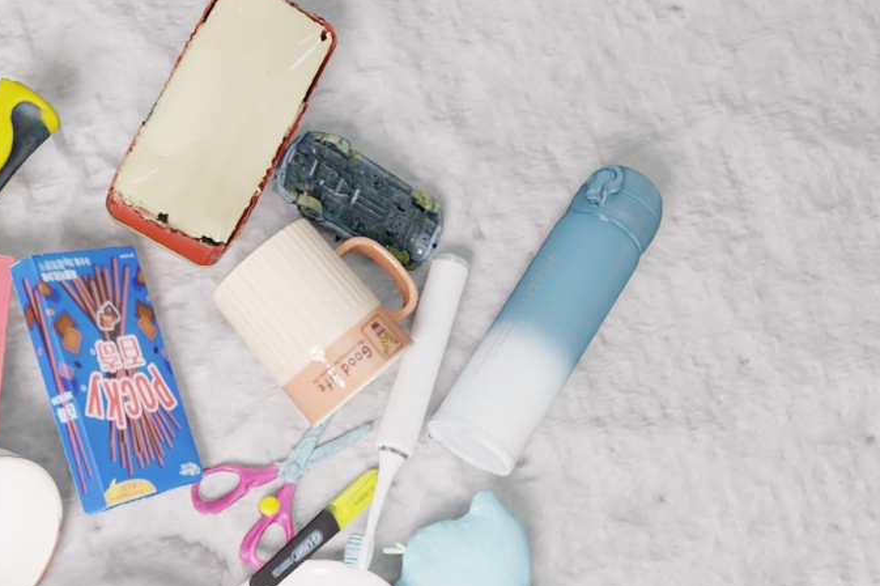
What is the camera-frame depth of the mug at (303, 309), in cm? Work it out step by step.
Edge pixels: (271, 236), (382, 373)
Real span parallel to the image plane ≈ 11.2 cm
Span in the image = sqrt((382 - 271)^2 + (373 - 236)^2) = 176 px
Focal length ≈ 1200 px
Depth = focal length * real span / span in the image = 1200 * 11.2 / 176 = 76.4 cm
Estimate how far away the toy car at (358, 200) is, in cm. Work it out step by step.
Edge pixels: (285, 151), (436, 248)
Real span parallel to the image plane ≈ 11.9 cm
Span in the image = sqrt((436 - 285)^2 + (248 - 151)^2) = 179 px
Depth = focal length * real span / span in the image = 1200 * 11.9 / 179 = 79.8 cm
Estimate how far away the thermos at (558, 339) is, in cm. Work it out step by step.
Edge pixels: (640, 172), (463, 460)
Real span parallel to the image plane ≈ 22.6 cm
Span in the image = sqrt((640 - 463)^2 + (460 - 172)^2) = 338 px
Depth = focal length * real span / span in the image = 1200 * 22.6 / 338 = 80.2 cm
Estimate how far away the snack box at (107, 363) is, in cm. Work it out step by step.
Edge pixels: (70, 251), (145, 498)
Real span parallel to the image plane ≈ 15.9 cm
Span in the image = sqrt((145 - 70)^2 + (498 - 251)^2) = 258 px
Depth = focal length * real span / span in the image = 1200 * 15.9 / 258 = 74.0 cm
